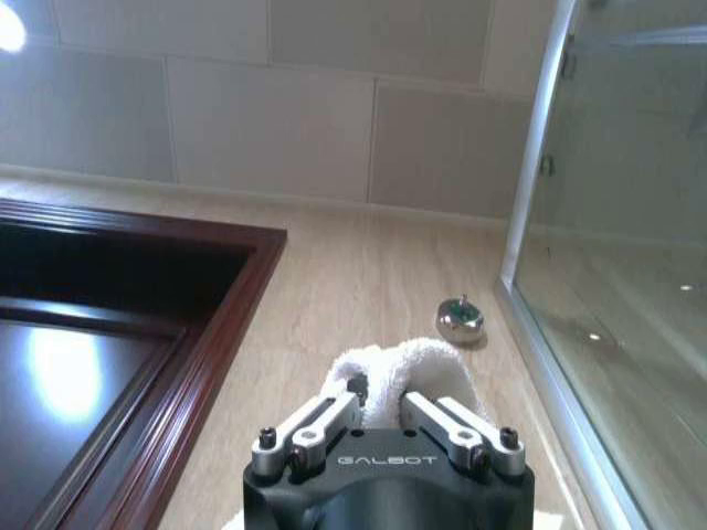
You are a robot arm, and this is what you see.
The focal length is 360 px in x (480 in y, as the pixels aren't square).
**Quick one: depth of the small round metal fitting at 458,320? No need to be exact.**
Its depth is about 67 cm.

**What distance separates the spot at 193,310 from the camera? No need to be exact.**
Roughly 87 cm.

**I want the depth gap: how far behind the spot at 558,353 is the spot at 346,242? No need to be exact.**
That's about 36 cm.

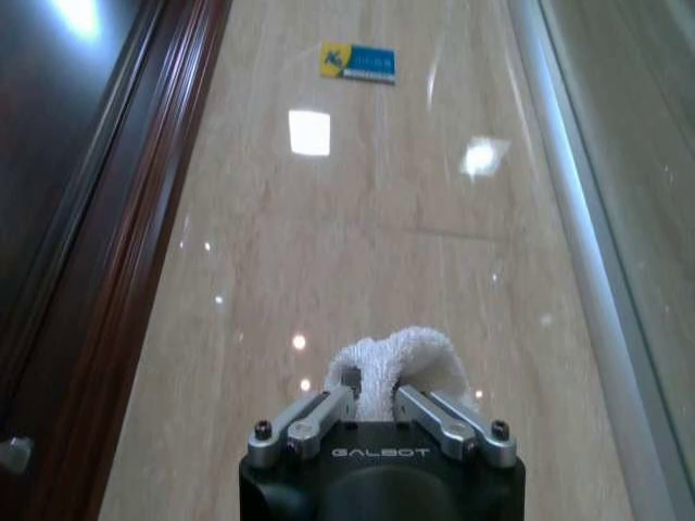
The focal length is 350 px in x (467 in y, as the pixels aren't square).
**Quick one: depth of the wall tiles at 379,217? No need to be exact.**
Its depth is about 43 cm.

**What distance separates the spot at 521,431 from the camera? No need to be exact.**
Roughly 34 cm.

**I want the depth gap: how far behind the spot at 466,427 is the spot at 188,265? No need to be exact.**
That's about 26 cm.

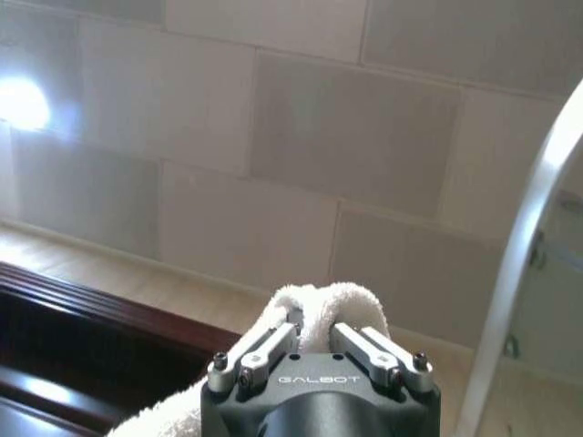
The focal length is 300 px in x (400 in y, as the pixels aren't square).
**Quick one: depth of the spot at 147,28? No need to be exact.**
Its depth is about 93 cm.

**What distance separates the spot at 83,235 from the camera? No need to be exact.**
Roughly 111 cm.

